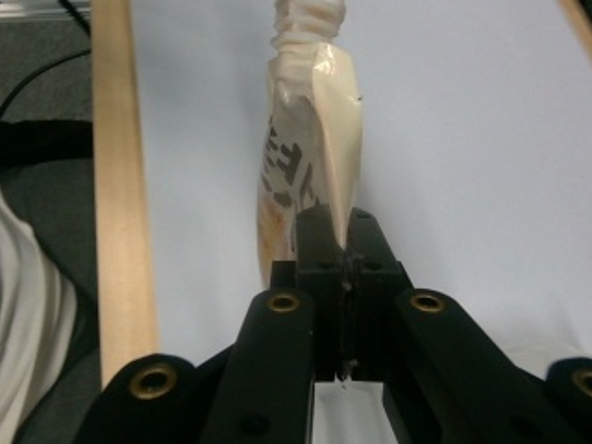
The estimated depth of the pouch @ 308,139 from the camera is 103 mm.
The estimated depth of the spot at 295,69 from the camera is 104 mm.
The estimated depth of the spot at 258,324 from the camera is 68 mm.
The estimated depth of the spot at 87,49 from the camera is 1135 mm.
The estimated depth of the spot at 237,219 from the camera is 347 mm.
